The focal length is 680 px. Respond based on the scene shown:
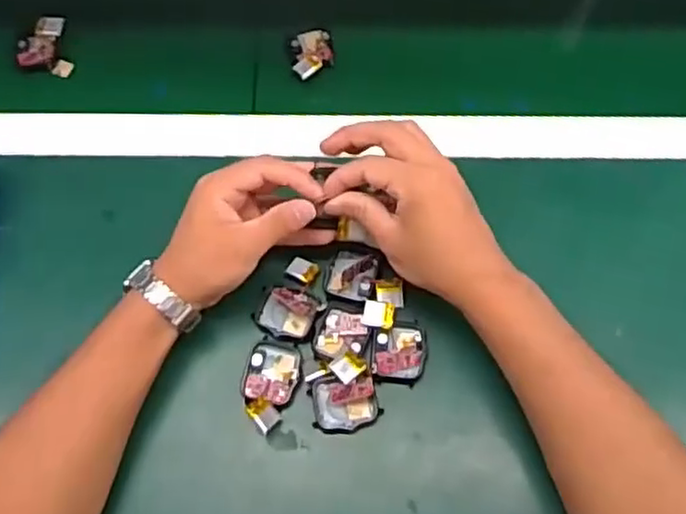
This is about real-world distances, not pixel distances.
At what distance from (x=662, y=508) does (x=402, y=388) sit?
0.575ft

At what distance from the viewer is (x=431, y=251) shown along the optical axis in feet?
1.41

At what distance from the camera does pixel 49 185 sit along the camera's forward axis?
1.751 ft

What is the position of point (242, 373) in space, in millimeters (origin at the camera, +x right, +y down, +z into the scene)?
(-71, 82, 477)

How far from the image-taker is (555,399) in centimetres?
40.6

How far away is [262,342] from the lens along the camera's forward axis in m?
0.49

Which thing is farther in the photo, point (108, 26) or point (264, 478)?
point (108, 26)

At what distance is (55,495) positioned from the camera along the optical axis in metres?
0.42

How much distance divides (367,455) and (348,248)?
0.15 metres

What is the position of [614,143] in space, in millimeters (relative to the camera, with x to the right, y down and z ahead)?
(224, -94, 564)

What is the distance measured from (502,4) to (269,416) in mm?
1070

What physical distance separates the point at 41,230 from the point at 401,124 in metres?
0.29

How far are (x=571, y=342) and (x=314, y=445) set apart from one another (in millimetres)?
183

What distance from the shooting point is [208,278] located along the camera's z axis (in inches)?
18.01

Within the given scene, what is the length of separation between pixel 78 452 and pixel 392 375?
0.21 metres

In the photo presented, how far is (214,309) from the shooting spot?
491 millimetres

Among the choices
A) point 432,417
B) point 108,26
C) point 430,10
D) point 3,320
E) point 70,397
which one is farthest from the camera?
point 430,10

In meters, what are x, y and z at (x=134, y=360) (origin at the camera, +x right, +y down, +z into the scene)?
(-0.135, 0.067, 0.443)

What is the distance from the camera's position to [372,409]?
1.542 ft

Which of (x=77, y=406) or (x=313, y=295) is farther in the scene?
(x=313, y=295)

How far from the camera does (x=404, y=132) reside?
0.44 metres

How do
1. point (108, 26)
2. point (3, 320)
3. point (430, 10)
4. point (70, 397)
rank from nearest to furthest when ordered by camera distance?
1. point (70, 397)
2. point (3, 320)
3. point (108, 26)
4. point (430, 10)

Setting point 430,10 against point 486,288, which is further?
point 430,10
